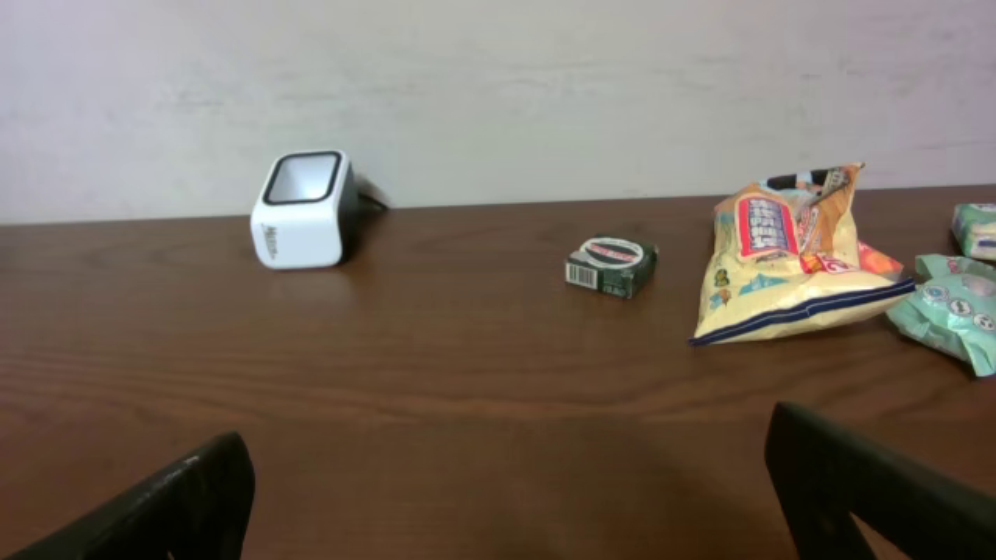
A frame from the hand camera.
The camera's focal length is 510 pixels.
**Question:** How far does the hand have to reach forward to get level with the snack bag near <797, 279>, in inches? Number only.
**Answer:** 10

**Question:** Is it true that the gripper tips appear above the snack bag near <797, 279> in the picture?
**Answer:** no

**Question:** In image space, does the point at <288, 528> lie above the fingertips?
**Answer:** no

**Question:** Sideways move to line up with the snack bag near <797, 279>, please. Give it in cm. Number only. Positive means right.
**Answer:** 21

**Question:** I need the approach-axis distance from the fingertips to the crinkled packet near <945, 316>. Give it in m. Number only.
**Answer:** 0.22

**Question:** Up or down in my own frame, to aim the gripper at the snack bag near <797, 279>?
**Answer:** down

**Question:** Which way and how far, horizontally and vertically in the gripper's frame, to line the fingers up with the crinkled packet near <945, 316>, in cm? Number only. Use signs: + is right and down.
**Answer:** [30, 9]

